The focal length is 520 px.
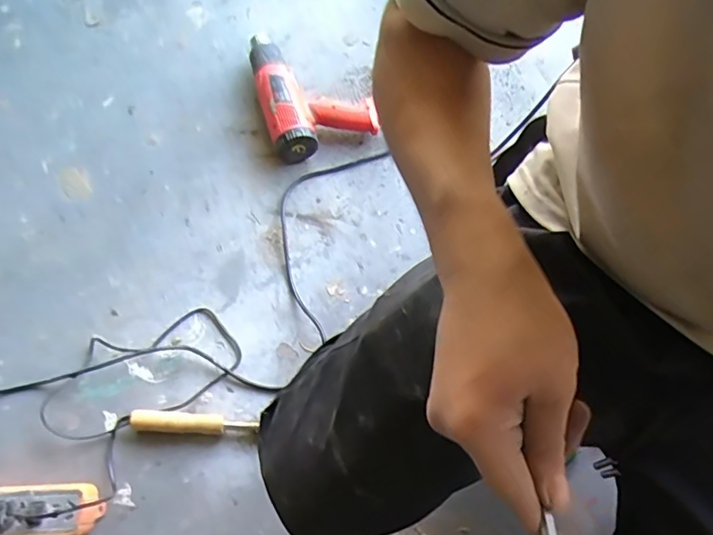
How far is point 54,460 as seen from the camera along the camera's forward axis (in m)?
0.713

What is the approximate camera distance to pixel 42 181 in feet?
2.876

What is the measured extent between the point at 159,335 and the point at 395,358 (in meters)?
0.495

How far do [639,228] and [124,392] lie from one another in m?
0.695

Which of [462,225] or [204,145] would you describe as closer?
[462,225]

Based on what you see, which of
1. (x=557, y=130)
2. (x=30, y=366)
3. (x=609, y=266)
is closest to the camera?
(x=609, y=266)

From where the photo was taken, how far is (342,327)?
2.603 ft

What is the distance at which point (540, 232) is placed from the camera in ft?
1.325

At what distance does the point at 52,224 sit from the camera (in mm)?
860

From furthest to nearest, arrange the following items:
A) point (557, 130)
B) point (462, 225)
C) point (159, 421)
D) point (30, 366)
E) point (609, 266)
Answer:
point (30, 366), point (159, 421), point (557, 130), point (609, 266), point (462, 225)

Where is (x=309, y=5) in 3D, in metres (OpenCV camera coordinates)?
(-0.089, -0.494, 0.972)

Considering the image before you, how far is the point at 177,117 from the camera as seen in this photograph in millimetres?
950

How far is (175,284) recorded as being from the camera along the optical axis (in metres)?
0.809

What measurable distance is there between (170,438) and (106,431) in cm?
9.4

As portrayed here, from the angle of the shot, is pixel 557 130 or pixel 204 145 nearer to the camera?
pixel 557 130

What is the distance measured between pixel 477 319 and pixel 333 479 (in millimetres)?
240

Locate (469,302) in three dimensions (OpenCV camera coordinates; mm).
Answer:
(55, 17, 250)

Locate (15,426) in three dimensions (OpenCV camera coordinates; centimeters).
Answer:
(-47.3, 22.0, 72.5)

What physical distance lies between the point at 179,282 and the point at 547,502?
0.677 meters

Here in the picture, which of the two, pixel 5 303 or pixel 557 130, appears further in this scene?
pixel 5 303

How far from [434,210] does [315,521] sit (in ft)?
1.006

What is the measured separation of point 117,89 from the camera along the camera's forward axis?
0.946 m

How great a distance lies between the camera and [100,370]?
0.746m
